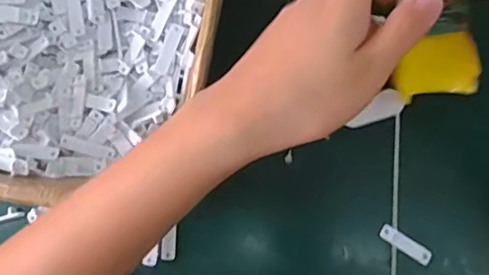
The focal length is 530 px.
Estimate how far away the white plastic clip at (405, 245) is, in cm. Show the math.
Endpoints: (381, 229), (430, 261)
Actual size ≈ 4.1 cm
Apparent size = √((430 − 381)² + (261 − 229)²) = 59 px
Distance from the camera = focal length × actual size ÷ apparent size = 530 × 4.1 ÷ 59 = 36.8 cm
